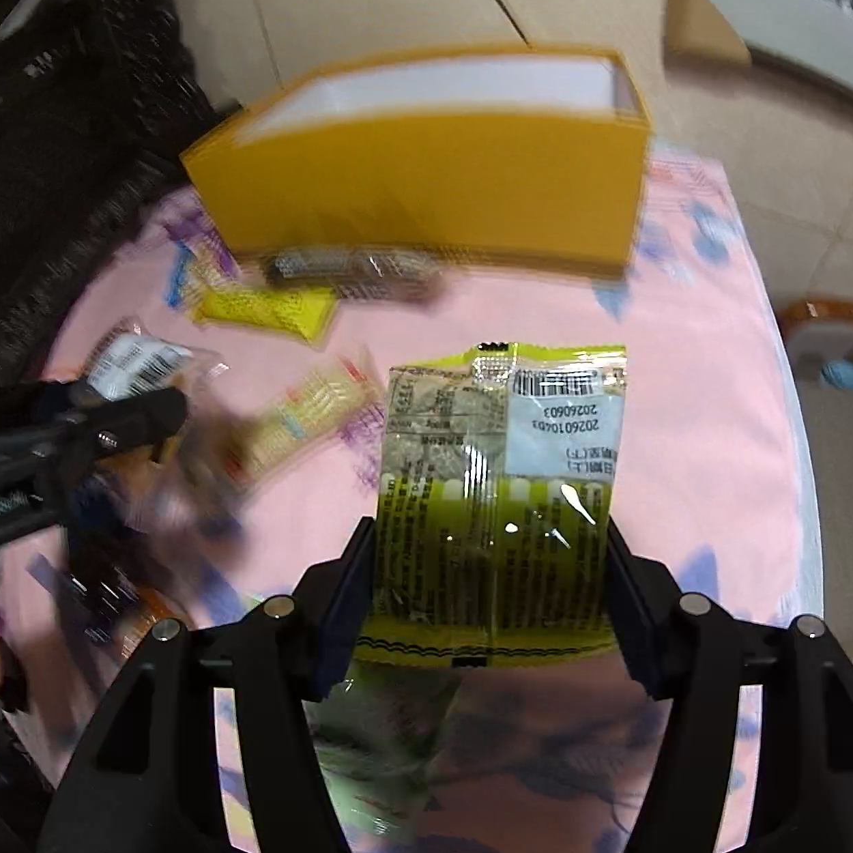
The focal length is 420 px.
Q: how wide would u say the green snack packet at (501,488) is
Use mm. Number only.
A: 60
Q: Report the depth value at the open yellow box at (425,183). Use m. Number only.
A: 0.22
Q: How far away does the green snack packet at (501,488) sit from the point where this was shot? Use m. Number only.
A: 0.10
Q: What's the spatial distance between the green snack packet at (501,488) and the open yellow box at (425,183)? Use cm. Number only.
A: 20
